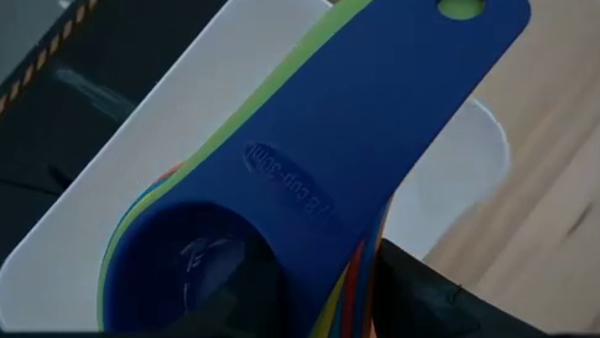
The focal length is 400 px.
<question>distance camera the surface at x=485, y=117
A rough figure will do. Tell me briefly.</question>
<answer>It's roughly 157 millimetres from the lens.</answer>
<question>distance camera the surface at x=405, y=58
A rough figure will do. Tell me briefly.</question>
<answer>It's roughly 86 millimetres from the lens.</answer>
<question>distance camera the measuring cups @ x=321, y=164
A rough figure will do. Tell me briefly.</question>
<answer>It's roughly 83 millimetres from the lens.</answer>
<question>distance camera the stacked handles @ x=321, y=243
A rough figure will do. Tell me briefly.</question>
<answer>It's roughly 79 millimetres from the lens.</answer>
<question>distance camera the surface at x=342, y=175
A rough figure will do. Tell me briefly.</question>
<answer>It's roughly 82 millimetres from the lens.</answer>
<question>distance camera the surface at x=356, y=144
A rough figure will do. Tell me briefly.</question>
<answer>It's roughly 83 millimetres from the lens.</answer>
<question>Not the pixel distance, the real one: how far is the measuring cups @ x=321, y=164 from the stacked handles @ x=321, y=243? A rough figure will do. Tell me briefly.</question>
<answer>The distance is about 16 millimetres.</answer>
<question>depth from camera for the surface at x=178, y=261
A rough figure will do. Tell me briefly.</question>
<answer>Estimated at 103 millimetres.</answer>
